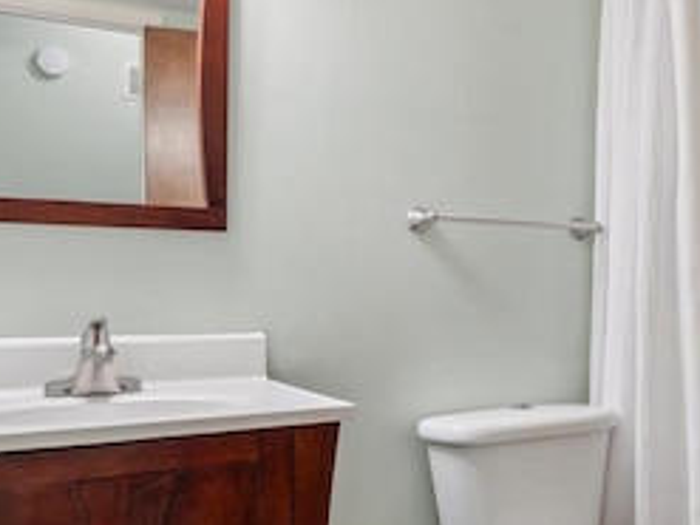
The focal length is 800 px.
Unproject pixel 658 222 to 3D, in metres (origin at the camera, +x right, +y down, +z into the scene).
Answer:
(0.74, -0.10, 1.80)

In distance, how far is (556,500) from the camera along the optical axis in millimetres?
1739

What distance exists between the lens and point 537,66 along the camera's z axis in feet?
6.64

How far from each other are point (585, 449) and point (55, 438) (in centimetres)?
112

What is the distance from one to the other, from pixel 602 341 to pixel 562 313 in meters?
0.14

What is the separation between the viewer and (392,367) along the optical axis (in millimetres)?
1850

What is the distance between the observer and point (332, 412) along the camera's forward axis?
4.19 ft

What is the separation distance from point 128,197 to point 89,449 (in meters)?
0.65

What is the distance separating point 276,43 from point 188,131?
271mm

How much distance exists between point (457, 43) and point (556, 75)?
30cm

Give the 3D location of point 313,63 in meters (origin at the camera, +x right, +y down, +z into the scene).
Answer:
(-0.06, -0.43, 1.82)

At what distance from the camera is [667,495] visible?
1.76 m

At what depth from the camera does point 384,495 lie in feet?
6.00

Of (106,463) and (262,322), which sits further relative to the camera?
(262,322)

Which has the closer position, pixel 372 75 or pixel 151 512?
pixel 151 512

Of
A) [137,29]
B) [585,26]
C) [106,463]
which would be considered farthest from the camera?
[585,26]

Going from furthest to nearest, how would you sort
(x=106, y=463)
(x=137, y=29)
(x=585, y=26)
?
(x=585, y=26) → (x=137, y=29) → (x=106, y=463)

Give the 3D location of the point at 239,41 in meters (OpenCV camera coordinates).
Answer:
(-0.21, -0.46, 1.77)

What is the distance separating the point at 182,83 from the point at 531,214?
866 mm

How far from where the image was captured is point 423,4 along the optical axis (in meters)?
1.91

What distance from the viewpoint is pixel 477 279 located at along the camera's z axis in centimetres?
194

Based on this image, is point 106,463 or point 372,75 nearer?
point 106,463

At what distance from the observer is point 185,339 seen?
1690 mm
